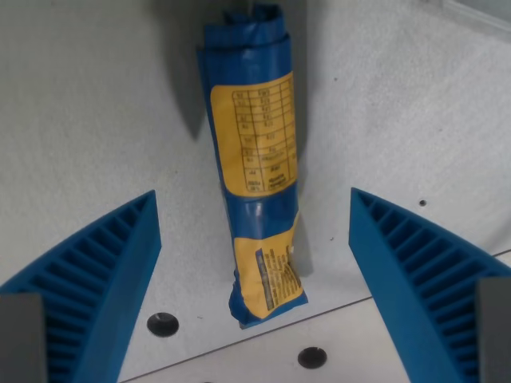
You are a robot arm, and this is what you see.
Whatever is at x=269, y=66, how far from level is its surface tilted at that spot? Approximately 13°
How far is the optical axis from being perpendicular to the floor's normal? Approximately 62°
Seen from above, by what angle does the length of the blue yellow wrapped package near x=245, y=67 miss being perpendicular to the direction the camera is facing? Approximately 84°
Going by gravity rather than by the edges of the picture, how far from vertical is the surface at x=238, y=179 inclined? Approximately 58°
